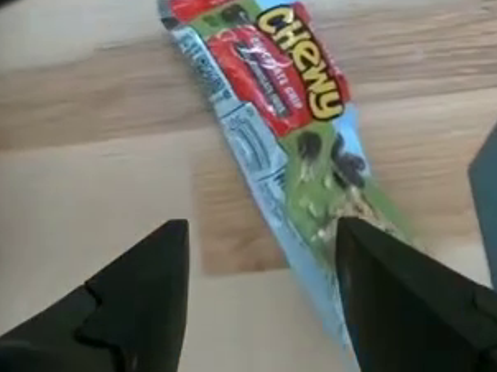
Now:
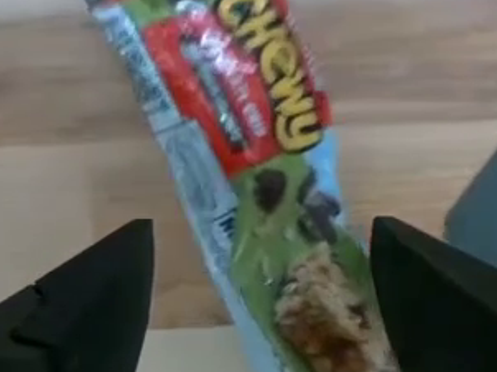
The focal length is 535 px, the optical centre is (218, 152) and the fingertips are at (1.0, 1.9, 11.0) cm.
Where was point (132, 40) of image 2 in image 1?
[200, 49]
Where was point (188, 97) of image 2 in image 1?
[243, 86]
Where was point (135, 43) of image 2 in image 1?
[203, 51]
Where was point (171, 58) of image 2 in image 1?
[229, 59]
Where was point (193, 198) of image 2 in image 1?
[251, 163]
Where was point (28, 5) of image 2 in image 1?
[128, 33]
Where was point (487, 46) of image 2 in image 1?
[486, 33]
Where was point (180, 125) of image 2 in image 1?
[239, 108]
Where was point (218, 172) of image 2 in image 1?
[269, 137]
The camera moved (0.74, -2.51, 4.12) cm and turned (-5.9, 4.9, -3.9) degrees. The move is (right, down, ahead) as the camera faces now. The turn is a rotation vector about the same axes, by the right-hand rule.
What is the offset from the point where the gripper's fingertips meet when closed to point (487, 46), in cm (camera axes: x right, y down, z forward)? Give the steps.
Same point in image 1: (486, 33)
Lens distortion: small
Corrected for the turn = (486, 33) rotated by (5.9, -4.9, 3.9) degrees = (446, -3)
Disparity in y = -3 - 46 = -49 px
Pixels from centre = -3 - 152 = -155 px
Depth = (focal length × move down - pixels from centre × move ahead) / disparity = (535 × (-2.51) - (-155) × 4.12) / (-49) = (-1342.85 - (-638.6)) / (-49) = -704.25 / (-49) = 14.4 cm
Right of the camera = (x - centre x) × depth / focal length = (487 - 218) × 14.4 / 535 = 7.2 cm
Down from the camera = (y - centre y) × depth / focal length = (46 - 152) × 14.4 / 535 = -2.9 cm
From the fingertips = (right, down, depth) - fingertips = (7.2, -2.9, 14.4) - (1.0, 1.9, 11.0) = (6.2, -4.8, 3.4) cm
Would closing now pinch that exact spot? no
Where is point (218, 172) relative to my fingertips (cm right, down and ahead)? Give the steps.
Same point in image 1: (269, 137)
Lens distortion: small
Corrected for the turn = (269, 137) rotated by (5.9, -4.9, 3.9) degrees = (226, 84)
Disparity in y = 84 - 172 = -88 px
Pixels from centre = 84 - 152 = -68 px
Depth = (focal length × move down - pixels from centre × move ahead) / disparity = (535 × (-2.51) - (-68) × 4.12) / (-88) = (-1342.85 - (-280.16)) / (-88) = -1062.69 / (-88) = 12.1 cm
Right of the camera = (x - centre x) × depth / focal length = (218 - 218) × 12.1 / 535 = 0.0 cm
Down from the camera = (y - centre y) × depth / focal length = (172 - 152) × 12.1 / 535 = 0.5 cm
From the fingertips = (right, down, depth) - fingertips = (0.0, 0.5, 12.1) - (1.0, 1.9, 11.0) = (-1.0, -1.4, 1.1) cm
Would closing now pinch that exact spot? maybe
